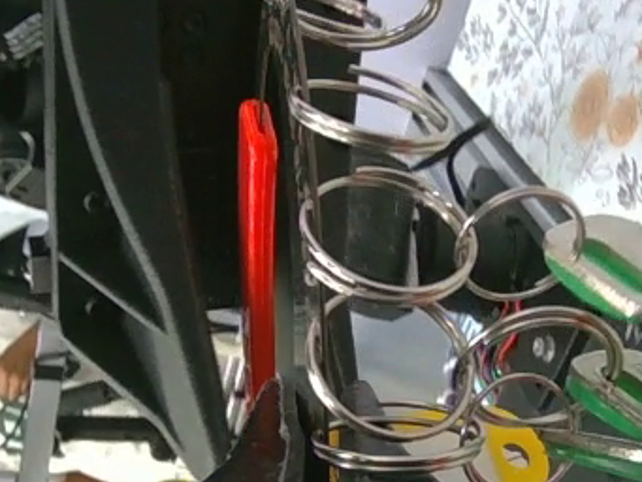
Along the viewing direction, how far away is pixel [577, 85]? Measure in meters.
0.49 meters

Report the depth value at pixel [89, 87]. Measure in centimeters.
18 centimeters

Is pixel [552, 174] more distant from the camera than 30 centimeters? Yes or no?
yes

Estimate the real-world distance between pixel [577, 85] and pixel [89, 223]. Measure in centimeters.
36 centimeters

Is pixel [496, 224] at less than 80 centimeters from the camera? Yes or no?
yes

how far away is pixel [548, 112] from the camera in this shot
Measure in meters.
0.51 meters

